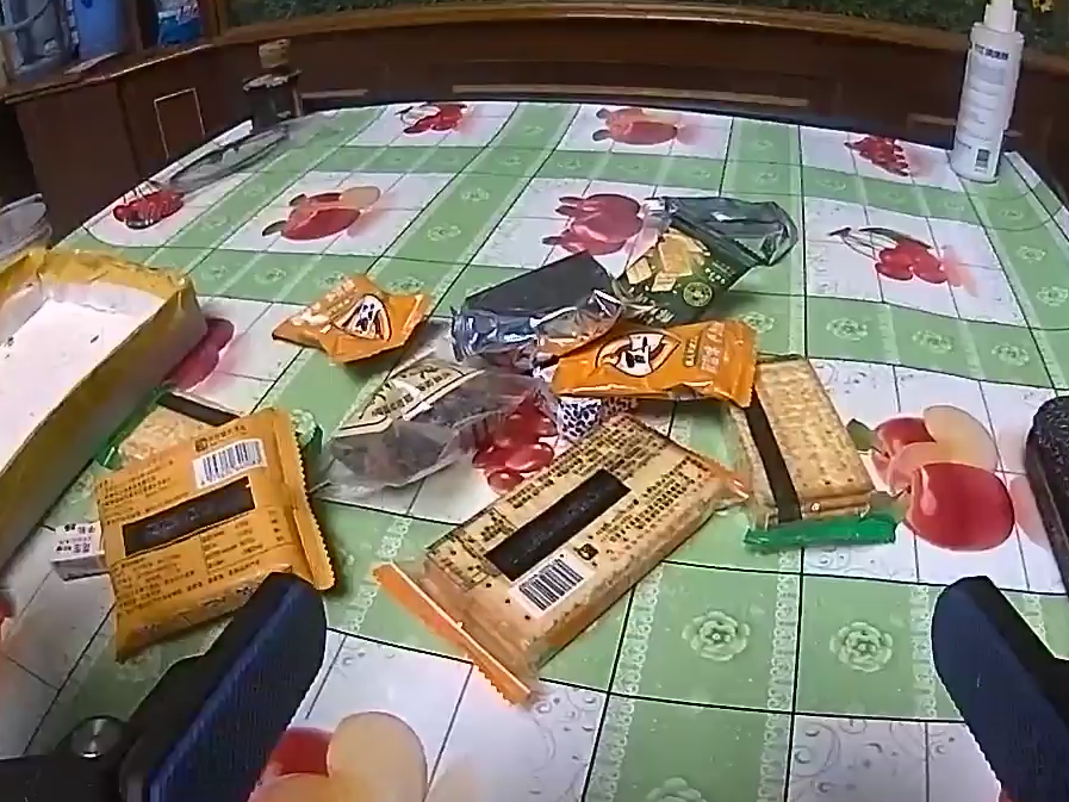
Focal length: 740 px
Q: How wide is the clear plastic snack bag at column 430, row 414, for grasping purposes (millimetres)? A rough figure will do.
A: 44 millimetres
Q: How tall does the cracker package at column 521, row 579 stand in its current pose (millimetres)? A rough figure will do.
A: 22 millimetres
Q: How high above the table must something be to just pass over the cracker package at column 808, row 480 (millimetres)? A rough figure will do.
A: 19 millimetres
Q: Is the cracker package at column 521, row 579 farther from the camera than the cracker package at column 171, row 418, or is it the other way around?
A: the cracker package at column 171, row 418
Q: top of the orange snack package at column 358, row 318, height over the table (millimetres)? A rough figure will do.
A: 21 millimetres
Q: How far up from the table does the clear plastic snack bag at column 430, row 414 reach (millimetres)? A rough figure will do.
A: 40 millimetres
